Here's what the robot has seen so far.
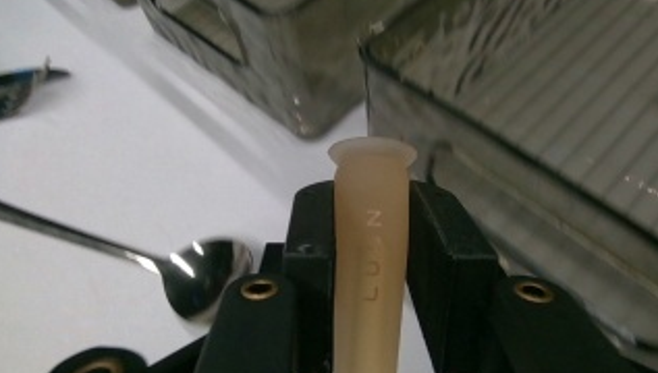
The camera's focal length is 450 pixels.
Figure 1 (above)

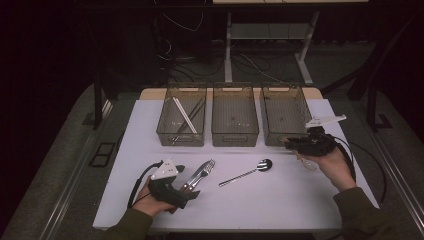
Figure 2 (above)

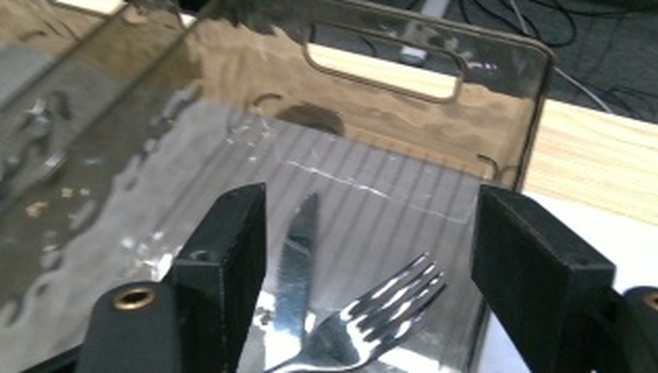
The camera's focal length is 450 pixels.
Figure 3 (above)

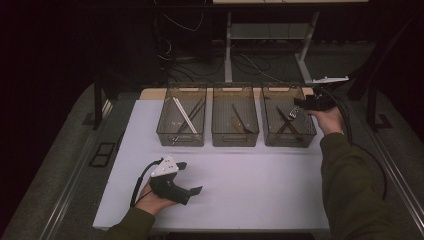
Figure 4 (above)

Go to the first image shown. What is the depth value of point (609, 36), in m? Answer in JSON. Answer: {"answer_m": 0.234}
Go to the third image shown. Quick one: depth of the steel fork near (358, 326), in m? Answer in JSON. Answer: {"answer_m": 0.194}
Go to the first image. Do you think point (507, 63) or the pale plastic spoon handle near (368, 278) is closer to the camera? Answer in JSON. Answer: {"answer": "pale plastic spoon handle near (368, 278)"}
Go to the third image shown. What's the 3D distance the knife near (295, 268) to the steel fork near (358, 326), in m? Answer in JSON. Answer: {"answer_m": 0.039}
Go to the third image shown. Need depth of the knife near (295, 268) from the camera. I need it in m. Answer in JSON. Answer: {"answer_m": 0.209}
